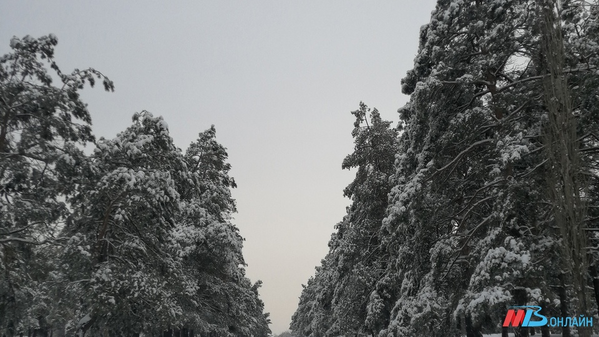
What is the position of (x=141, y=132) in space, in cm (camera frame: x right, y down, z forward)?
(-608, -138, 1773)

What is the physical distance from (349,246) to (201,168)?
34.7 ft

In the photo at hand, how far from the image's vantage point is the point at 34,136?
14.7 meters

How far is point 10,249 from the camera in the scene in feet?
45.4

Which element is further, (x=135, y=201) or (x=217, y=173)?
(x=217, y=173)

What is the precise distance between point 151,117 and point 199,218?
29.3 feet

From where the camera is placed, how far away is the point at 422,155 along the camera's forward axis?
602 inches

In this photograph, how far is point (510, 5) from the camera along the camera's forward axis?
1270cm

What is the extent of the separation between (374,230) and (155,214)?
12.5 metres

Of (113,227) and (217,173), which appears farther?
(217,173)

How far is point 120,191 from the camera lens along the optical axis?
16.0 metres

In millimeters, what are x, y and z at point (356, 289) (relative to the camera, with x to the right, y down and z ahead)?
(2968, 6309, 23984)

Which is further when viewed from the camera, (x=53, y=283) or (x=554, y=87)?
(x=53, y=283)

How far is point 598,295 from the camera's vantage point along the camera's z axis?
11.6 meters

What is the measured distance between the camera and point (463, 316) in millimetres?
13727

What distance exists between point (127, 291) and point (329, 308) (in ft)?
94.2

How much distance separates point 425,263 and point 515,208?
516 centimetres

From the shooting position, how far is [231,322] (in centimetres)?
2853

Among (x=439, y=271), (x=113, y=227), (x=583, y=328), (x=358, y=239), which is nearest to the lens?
(x=583, y=328)

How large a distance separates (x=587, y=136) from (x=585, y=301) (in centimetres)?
421

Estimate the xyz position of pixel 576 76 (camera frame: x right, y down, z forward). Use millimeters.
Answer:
(7101, -2356, 11812)

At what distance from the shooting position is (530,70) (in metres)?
13.9

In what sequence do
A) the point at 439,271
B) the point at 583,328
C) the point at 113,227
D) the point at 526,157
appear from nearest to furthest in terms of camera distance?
the point at 583,328, the point at 526,157, the point at 439,271, the point at 113,227
